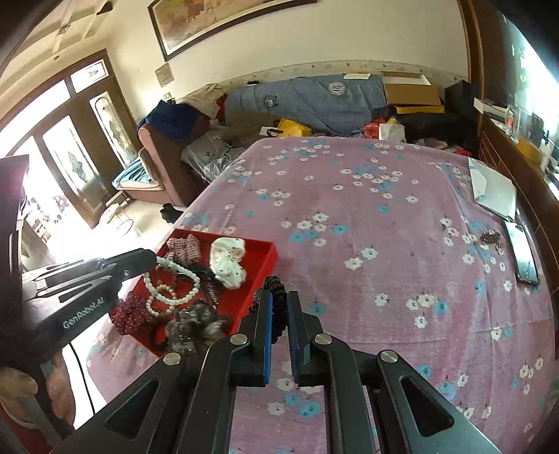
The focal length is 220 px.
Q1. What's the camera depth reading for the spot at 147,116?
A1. 133cm

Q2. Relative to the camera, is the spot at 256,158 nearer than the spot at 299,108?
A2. Yes

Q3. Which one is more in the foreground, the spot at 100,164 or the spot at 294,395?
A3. The spot at 294,395

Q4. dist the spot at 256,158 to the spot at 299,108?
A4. 113cm

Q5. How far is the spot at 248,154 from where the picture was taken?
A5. 65cm

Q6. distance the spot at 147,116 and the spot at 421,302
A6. 202cm

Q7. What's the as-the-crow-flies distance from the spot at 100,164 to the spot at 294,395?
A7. 376cm

